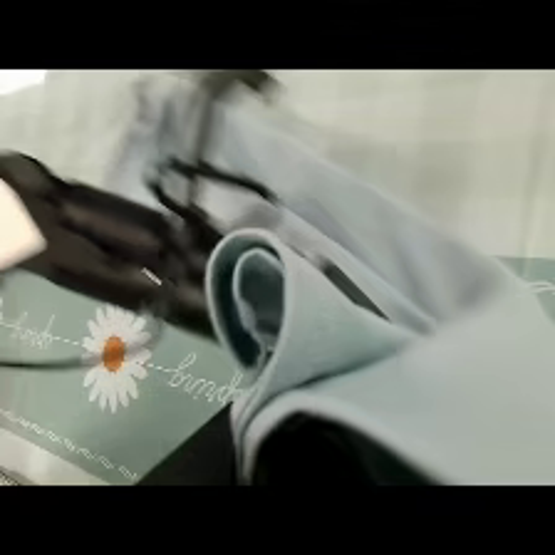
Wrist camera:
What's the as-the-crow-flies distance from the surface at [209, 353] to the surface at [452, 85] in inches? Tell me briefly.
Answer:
Around 11.5in, point to point.
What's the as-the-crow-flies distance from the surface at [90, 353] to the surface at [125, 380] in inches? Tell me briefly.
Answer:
Around 2.7in, point to point.
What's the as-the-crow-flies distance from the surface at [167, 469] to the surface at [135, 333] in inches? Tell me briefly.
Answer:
Around 18.2in, point to point.
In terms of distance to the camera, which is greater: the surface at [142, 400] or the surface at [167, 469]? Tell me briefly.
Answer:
Probably the surface at [142, 400].
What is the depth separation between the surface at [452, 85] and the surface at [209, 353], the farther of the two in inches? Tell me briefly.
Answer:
4.7in more distance.
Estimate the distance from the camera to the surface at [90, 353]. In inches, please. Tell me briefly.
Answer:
Maybe 25.1in.
